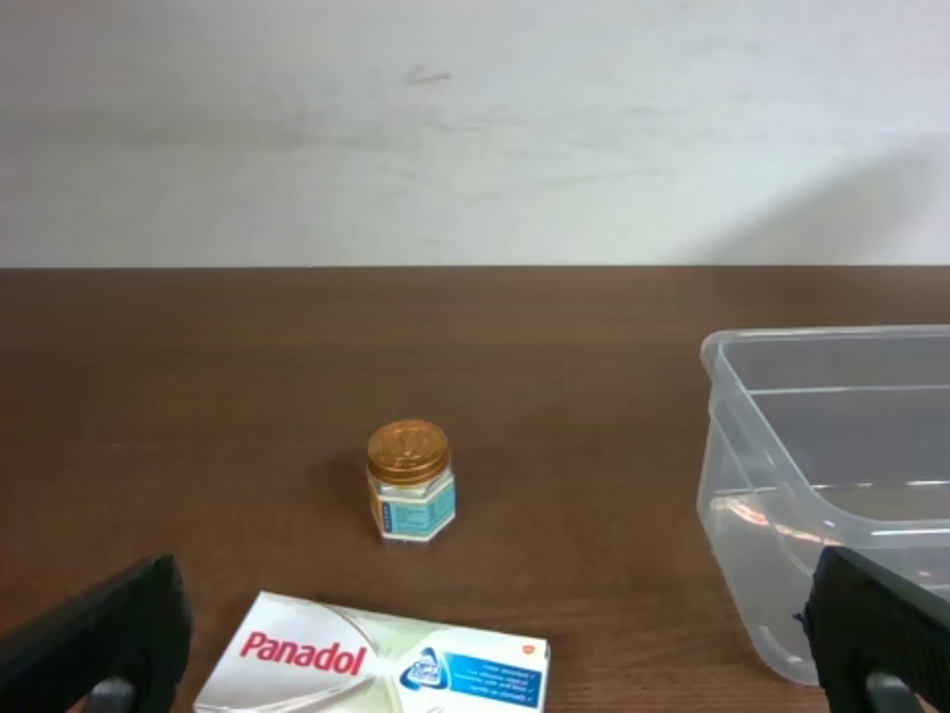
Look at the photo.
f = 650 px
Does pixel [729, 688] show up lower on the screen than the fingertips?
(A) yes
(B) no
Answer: (A) yes
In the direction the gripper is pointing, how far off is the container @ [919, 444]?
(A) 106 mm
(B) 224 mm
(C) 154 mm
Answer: (B) 224 mm
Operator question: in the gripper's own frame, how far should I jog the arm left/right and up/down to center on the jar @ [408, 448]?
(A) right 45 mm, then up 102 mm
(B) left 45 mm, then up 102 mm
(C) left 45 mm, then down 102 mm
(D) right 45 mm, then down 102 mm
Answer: (C) left 45 mm, then down 102 mm
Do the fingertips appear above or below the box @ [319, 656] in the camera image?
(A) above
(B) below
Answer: (A) above
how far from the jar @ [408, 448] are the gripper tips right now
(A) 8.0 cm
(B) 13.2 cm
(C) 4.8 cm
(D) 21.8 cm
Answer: (D) 21.8 cm
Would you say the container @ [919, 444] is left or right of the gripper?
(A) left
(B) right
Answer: (B) right
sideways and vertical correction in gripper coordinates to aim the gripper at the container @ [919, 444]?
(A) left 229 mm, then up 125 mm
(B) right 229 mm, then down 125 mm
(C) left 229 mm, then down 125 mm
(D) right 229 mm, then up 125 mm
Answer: (B) right 229 mm, then down 125 mm
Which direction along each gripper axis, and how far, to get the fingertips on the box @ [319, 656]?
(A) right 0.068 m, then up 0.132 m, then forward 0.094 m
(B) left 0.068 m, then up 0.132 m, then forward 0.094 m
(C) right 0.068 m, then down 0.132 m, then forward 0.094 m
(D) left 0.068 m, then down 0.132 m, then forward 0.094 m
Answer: (D) left 0.068 m, then down 0.132 m, then forward 0.094 m
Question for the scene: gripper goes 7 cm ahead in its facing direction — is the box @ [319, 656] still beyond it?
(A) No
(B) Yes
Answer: (B) Yes
